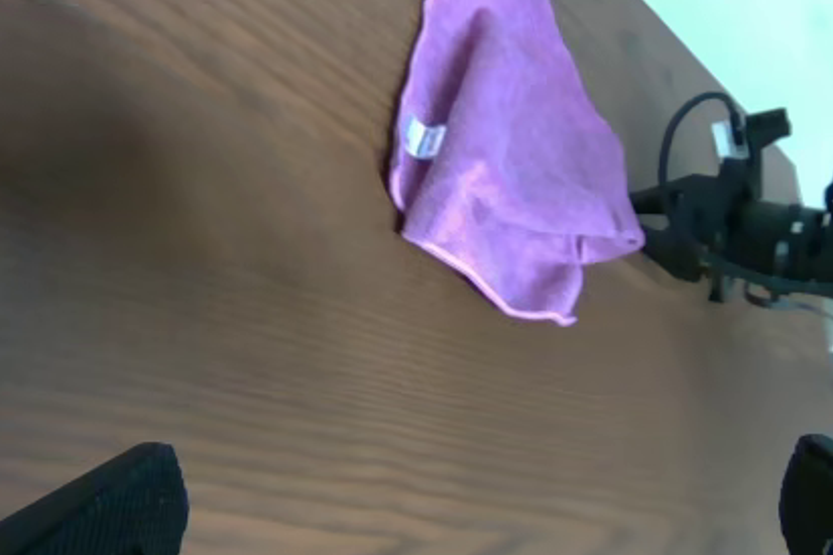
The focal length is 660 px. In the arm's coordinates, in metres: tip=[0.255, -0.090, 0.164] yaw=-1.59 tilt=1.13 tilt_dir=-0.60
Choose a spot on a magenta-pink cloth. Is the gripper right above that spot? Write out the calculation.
Magenta-pink cloth: at (509, 174)
Going straight down, the gripper lands at: (41, 488)
Error right in the image ≈ 0.182 m
Error up in the image ≈ 0.170 m
Image right, in the arm's axes = (cos(yaw), sin(yaw)) = (cos(-1.59), sin(-1.59)) = (-0.019, -1.000)
Image up, in the arm's axes = (-sin(yaw), cos(yaw)) = (1.000, -0.019)
Move = error right × image right + error up × image up = 0.182 × (-0.019, -1.000) + 0.170 × (1.000, -0.019) = (0.167, -0.185) m
Target = tip + move = (0.255, -0.090) + (0.167, -0.185) = (0.422, -0.275) m
Length of the move = √(0.167² + (-0.185)²) = 0.249 m
Lined up (within 0.02 m)? 0.249 ≥ 0.02, so no
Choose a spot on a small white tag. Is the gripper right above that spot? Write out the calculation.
Small white tag: at (422, 138)
Going straight down, the gripper lands at: (41, 488)
Error right in the image ≈ 0.143 m
Error up in the image ≈ 0.187 m
Image right, in the arm's axes = (cos(yaw), sin(yaw)) = (cos(-1.59), sin(-1.59)) = (-0.019, -1.000)
Image up, in the arm's axes = (-sin(yaw), cos(yaw)) = (1.000, -0.019)
Move = error right × image right + error up × image up = 0.143 × (-0.019, -1.000) + 0.187 × (1.000, -0.019) = (0.184, -0.147) m
Target = tip + move = (0.255, -0.090) + (0.184, -0.147) = (0.439, -0.237) m
Length of the move = √(0.184² + (-0.147)²) = 0.236 m
Lined up (within 0.02 m)? 0.236 ≥ 0.02, so no
